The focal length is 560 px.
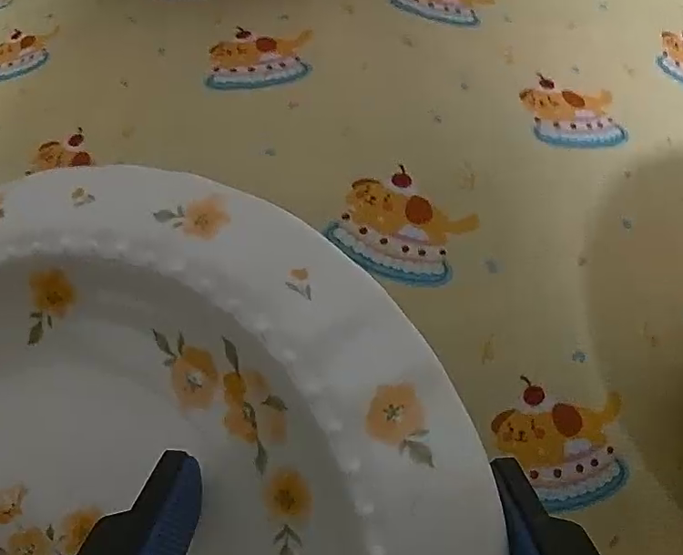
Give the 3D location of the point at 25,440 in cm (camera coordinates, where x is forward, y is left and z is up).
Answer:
(13.8, 9.1, -4.5)

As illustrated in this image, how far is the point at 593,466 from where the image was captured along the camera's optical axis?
132mm

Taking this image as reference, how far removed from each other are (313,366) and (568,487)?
7.5cm

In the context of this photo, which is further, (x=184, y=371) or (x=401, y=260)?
(x=401, y=260)

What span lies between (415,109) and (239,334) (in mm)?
105

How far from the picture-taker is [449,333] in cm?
14.9

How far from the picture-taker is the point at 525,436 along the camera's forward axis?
13.6 cm

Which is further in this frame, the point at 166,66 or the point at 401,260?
the point at 166,66

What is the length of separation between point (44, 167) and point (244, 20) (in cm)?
9.7

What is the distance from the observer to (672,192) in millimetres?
171

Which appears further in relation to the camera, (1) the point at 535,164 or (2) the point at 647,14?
(2) the point at 647,14

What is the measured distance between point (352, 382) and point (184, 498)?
0.044m

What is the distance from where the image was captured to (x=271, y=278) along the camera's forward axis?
128mm

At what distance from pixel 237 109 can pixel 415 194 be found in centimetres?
6.9

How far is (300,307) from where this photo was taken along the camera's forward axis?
123 millimetres

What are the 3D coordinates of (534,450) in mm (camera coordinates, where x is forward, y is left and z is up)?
(135, -50, -44)

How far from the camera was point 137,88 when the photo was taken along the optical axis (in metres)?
0.193

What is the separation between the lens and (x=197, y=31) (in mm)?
207

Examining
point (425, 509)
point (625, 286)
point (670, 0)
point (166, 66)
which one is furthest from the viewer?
point (670, 0)

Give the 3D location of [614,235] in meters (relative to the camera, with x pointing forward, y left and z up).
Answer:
(0.163, -0.086, 0.014)

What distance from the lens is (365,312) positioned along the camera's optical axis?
0.123 metres

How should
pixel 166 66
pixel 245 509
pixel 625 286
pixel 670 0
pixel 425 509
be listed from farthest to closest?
pixel 670 0 → pixel 166 66 → pixel 625 286 → pixel 245 509 → pixel 425 509

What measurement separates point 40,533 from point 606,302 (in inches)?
6.85
